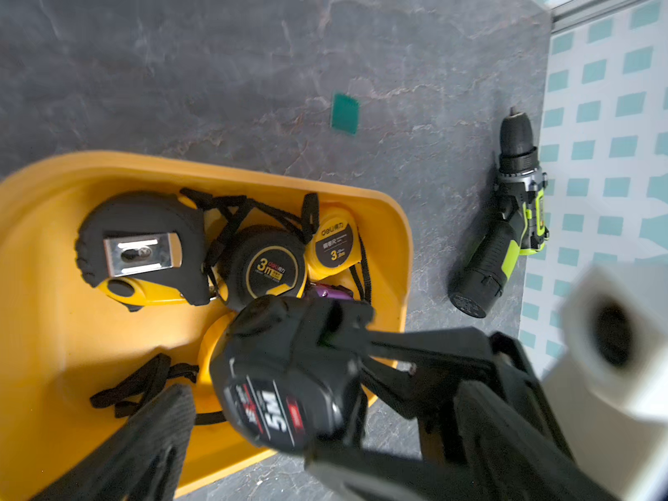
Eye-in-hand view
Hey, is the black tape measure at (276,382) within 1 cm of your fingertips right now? no
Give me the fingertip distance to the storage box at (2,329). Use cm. 14 cm
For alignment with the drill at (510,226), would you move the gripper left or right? right
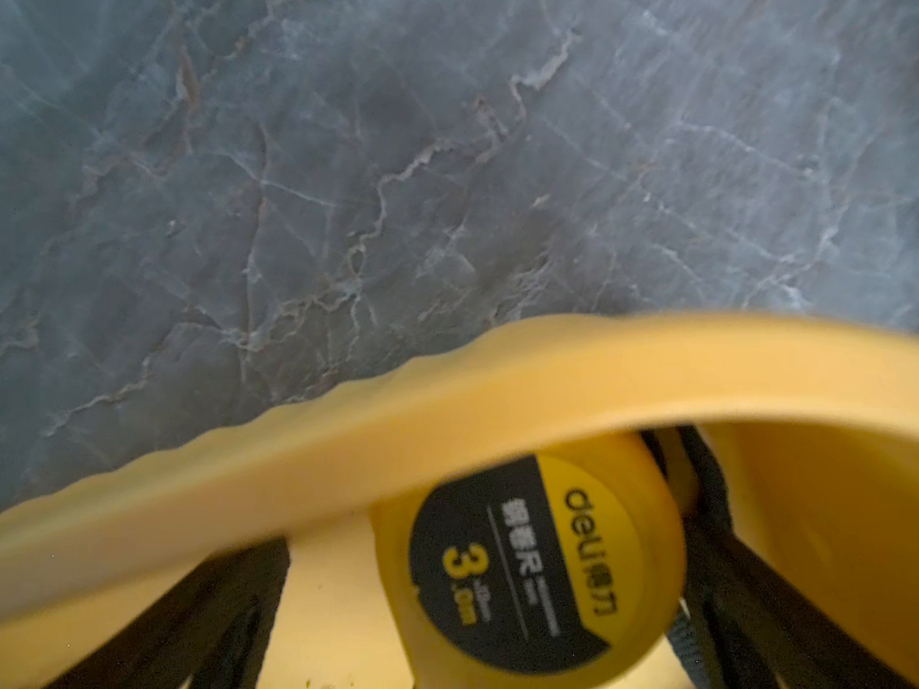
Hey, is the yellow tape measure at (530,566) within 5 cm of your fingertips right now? yes
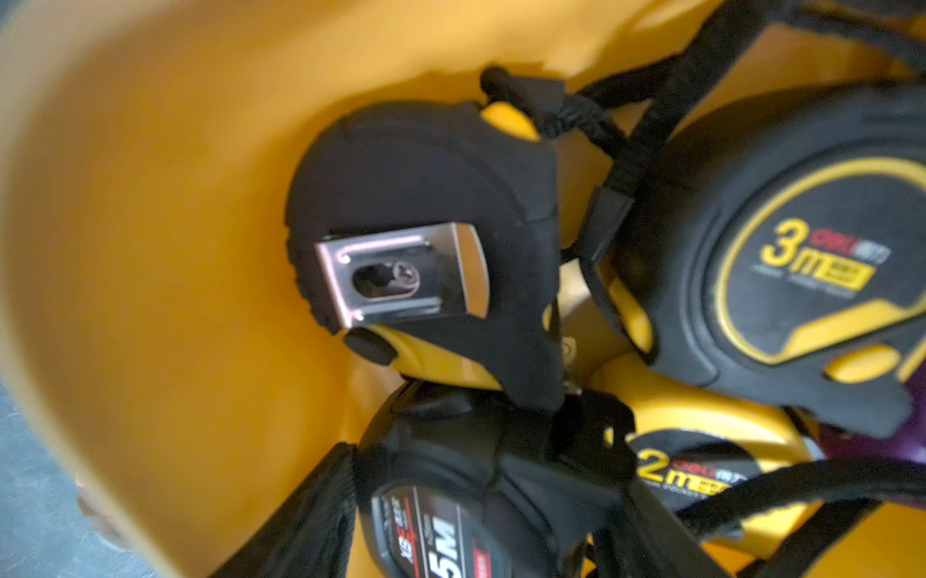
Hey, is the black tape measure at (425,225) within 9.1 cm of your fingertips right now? yes
